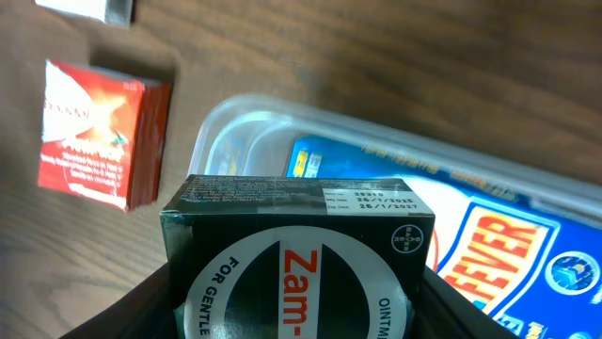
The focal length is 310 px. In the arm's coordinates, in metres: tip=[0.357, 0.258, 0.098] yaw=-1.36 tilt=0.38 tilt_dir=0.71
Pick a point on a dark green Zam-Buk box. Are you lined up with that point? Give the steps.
Dark green Zam-Buk box: pixel (297, 250)
Going straight down, the gripper lands at: (297, 280)
Error right in the picture ≈ 0.005 m
Error up in the picture ≈ 0.018 m
Picture right, in the arm's axes = (cos(yaw), sin(yaw)) = (cos(-1.36), sin(-1.36)) = (0.209, -0.978)
Picture up, in the arm's axes = (-sin(yaw), cos(yaw)) = (0.978, 0.209)
Move = error right · picture right + error up · picture up = 0.005 · (0.209, -0.978) + 0.018 · (0.978, 0.209) = (0.019, -0.001) m
New position = tip + move = (0.357, 0.258) + (0.019, -0.001) = (0.376, 0.257) m
Length of the move = √(0.019² + (-0.001)²) = 0.019 m
Lined up (within 0.02 m)? 0.019 < 0.02, so yes
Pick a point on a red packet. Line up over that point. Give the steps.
Red packet: pixel (105, 106)
Going straight down, the gripper lands at: (297, 280)
Error right in the picture ≈ -0.135 m
Error up in the picture ≈ 0.064 m
Picture right, in the arm's axes = (cos(yaw), sin(yaw)) = (cos(-1.36), sin(-1.36)) = (0.209, -0.978)
Picture up, in the arm's axes = (-sin(yaw), cos(yaw)) = (0.978, 0.209)
Move = error right · picture right + error up · picture up = -0.135 · (0.209, -0.978) + 0.064 · (0.978, 0.209) = (0.034, 0.145) m
New position = tip + move = (0.357, 0.258) + (0.034, 0.145) = (0.391, 0.403) m
Length of the move = √(0.034² + 0.145²) = 0.149 m
Lined up before the move (within 0.02 m)? 0.149 ≥ 0.02, so no
